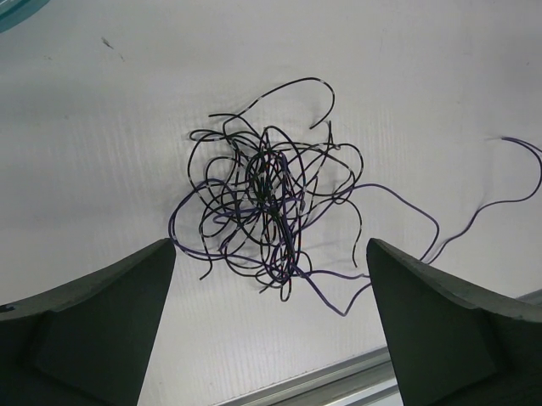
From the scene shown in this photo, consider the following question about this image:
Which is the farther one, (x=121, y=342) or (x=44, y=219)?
(x=44, y=219)

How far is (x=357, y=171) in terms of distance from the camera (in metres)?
0.280

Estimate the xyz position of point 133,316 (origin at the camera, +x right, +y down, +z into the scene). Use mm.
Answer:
(-45, 37, 105)

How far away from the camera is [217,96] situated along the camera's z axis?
0.231 meters

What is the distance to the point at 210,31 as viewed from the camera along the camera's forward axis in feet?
0.733

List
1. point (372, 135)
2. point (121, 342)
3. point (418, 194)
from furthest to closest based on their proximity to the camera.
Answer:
point (418, 194) > point (372, 135) > point (121, 342)

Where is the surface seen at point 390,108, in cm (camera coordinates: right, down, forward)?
(10.0, -8.0, 28.3)

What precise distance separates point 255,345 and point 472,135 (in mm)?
283

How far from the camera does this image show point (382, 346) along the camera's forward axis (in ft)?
1.063

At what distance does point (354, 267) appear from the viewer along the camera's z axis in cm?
29.5

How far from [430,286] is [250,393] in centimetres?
24.3

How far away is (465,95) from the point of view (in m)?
0.310

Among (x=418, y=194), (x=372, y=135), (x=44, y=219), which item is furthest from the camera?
(x=418, y=194)

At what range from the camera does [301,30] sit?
0.245 meters

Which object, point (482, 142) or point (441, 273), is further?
point (482, 142)

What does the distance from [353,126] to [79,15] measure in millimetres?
203

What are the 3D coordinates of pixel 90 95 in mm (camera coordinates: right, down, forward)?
(-113, -67, 204)

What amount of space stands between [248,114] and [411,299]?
17.9 cm

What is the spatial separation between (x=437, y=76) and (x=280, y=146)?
0.164 metres

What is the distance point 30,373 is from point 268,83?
22.1 cm

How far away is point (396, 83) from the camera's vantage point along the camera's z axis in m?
0.281

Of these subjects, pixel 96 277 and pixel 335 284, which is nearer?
pixel 96 277

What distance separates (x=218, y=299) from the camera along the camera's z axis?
25.4cm
